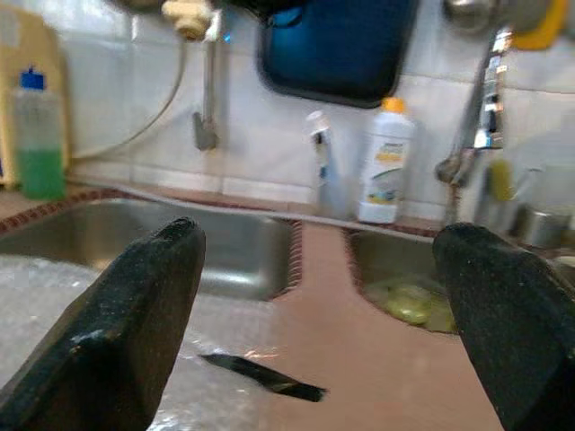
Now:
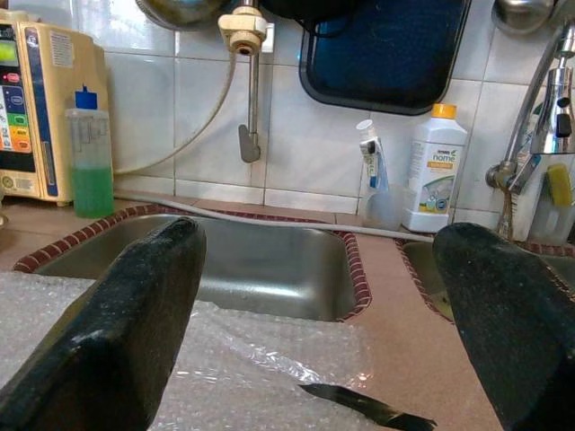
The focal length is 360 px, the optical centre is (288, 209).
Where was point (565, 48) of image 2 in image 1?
[494, 49]
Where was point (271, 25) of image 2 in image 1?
[216, 13]
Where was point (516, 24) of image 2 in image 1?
[462, 24]
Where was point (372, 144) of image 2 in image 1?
[320, 134]
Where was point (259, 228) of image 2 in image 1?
[212, 215]
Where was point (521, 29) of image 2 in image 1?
[467, 28]
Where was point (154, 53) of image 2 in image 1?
[110, 37]
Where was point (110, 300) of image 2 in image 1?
on the gripper
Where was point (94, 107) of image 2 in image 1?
[42, 89]
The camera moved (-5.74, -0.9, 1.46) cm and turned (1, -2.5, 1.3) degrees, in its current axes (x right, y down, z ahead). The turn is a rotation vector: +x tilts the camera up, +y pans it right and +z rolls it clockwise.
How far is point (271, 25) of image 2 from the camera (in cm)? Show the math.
In image 1: (216, 13)
Lens distortion: small
Corrected for the turn = (216, 13) rotated by (-1, 2.5, -1.3) degrees = (229, 24)
Disparity in x = 229 − 271 = -42 px
Pixels from centre = 229 − 288 = -59 px
Depth = (focal length × move right − pixels from centre × move ahead) ÷ disparity = (360 × (-5.74) − (-59) × 1.46) ÷ (-42) = (-2066.4 − (-86.14)) ÷ (-42) = -1980.26 ÷ (-42) = 47.1 cm
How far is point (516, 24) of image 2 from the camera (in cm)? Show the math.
In image 1: (462, 24)
Lens distortion: small
Corrected for the turn = (462, 24) rotated by (-1, 2.5, -1.3) degrees = (476, 24)
Disparity in x = 476 − 516 = -40 px
Pixels from centre = 476 − 288 = 188 px
Depth = (focal length × move right − pixels from centre × move ahead) ÷ disparity = (360 × (-5.74) − 188 × 1.46) ÷ (-40) = (-2066.4 − 274.48) ÷ (-40) = -2340.88 ÷ (-40) = 58.5 cm
